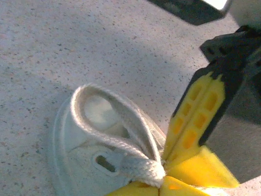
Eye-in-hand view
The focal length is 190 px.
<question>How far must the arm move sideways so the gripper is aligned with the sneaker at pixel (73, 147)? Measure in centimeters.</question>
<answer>left: 6 centimeters</answer>
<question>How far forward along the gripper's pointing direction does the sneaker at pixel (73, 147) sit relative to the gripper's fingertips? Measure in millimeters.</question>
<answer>approx. 45 millimeters</answer>
